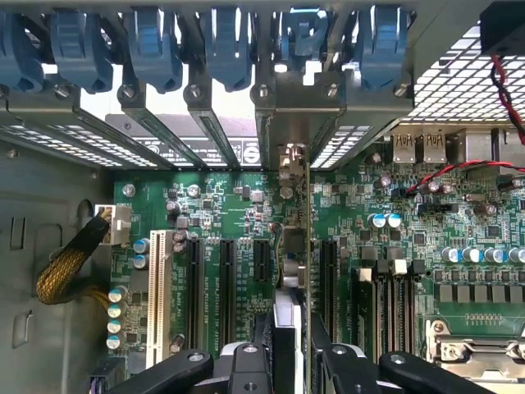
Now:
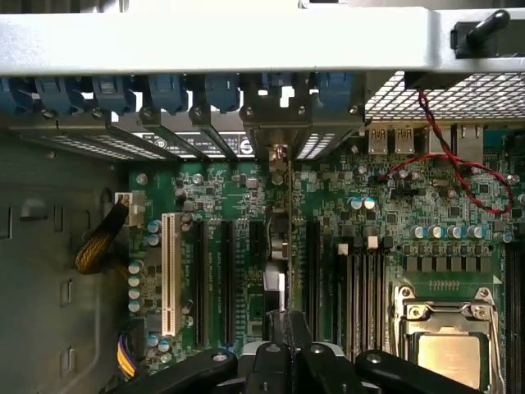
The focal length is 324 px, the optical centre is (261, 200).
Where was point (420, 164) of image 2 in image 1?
[451, 176]
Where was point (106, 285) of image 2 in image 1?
[80, 316]
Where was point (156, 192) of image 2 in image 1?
[145, 205]
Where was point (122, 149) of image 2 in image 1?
[103, 150]
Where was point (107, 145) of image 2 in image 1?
[81, 143]
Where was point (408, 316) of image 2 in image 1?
[443, 357]
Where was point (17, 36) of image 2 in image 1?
out of view
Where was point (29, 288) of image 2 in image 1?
out of view
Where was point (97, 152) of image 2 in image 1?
[73, 154]
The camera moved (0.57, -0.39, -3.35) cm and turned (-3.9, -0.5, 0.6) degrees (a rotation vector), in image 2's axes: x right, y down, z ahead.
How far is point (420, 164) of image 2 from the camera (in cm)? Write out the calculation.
In image 1: (451, 176)
Lens distortion: small
Without the rotation = (451, 176) rotated by (3.9, 0.5, -0.6) degrees = (456, 151)
Parallax in x = 456 − 420 = 36 px
Pixels from centre = 456 − 261 = 195 px
Depth = (focal length × move right − pixels from centre × move ahead) / parallax = (324 × 0.57 − 195 × (-3.35)) / 36 = (184.68 − (-653.25)) / 36 = 837.93 / 36 = 23.3 cm
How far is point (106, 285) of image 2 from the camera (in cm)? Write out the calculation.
In image 1: (80, 316)
Lens distortion: small
Without the rotation = (80, 316) rotated by (3.9, 0.5, -0.6) degrees = (89, 293)
Parallax in x = 89 − 106 = -17 px
Pixels from centre = 89 − 261 = -172 px
Depth = (focal length × move right − pixels from centre × move ahead) / parallax = (324 × 0.57 − (-172) × (-3.35)) / (-17) = (184.68 − 576.2) / (-17) = -391.52 / (-17) = 23.0 cm
